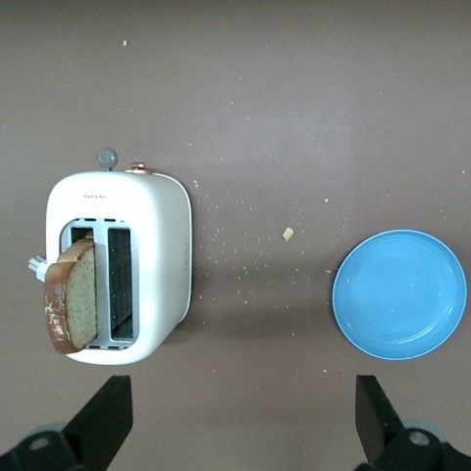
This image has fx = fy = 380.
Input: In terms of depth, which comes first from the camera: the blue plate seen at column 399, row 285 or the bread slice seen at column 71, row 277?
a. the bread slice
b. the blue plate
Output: a
